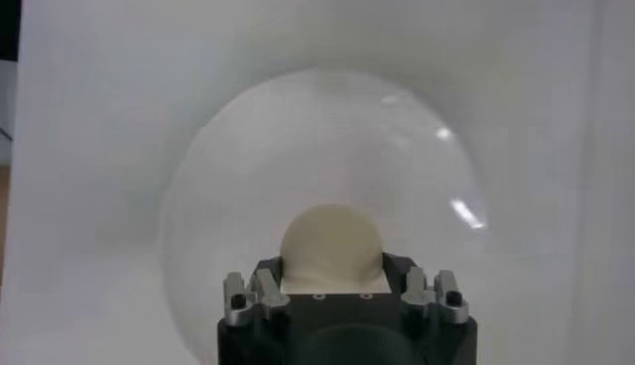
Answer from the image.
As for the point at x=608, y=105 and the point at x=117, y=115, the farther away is the point at x=608, y=105.
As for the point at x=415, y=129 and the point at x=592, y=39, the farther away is the point at x=592, y=39.
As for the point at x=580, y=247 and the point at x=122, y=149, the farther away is the point at x=580, y=247.
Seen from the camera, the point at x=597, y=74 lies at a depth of 38.6 cm.
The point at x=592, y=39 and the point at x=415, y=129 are 27.1 cm apart.
